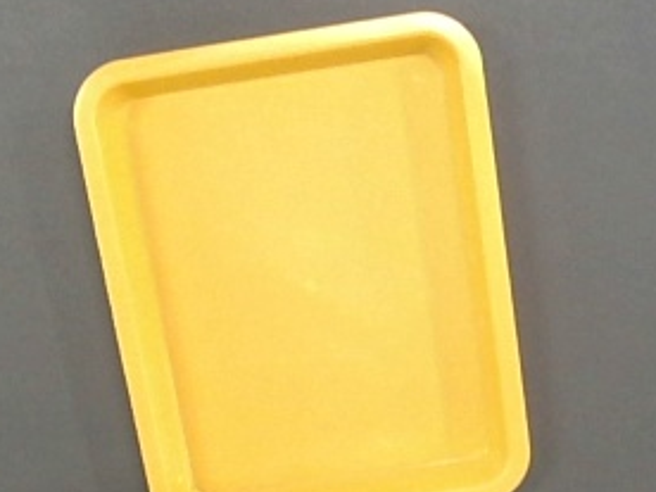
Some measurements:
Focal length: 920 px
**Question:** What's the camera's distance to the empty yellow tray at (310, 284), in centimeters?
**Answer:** ~64 cm

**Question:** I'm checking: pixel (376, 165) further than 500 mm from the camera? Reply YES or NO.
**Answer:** YES

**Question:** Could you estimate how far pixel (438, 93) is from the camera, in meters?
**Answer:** ~0.62 m

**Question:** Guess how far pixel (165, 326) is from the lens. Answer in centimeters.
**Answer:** ~65 cm

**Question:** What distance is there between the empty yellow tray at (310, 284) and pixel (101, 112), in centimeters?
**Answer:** ~18 cm

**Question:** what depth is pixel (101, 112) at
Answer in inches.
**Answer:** ~24 in

